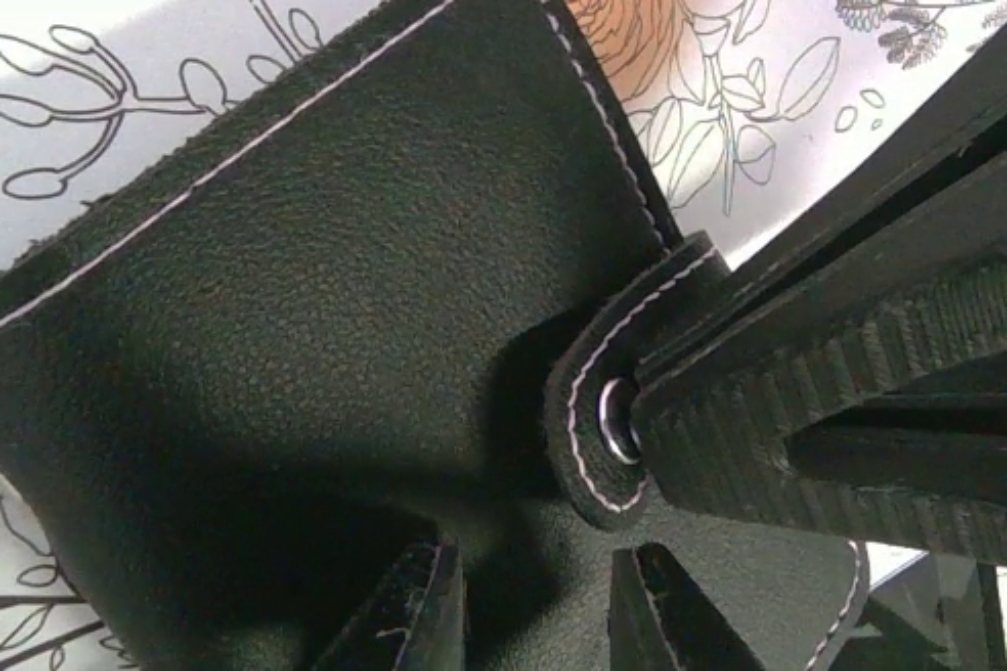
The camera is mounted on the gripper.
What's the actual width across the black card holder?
Approx. 5.1 cm.
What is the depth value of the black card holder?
Approx. 8.8 cm.
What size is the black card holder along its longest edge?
Approx. 7.6 cm.
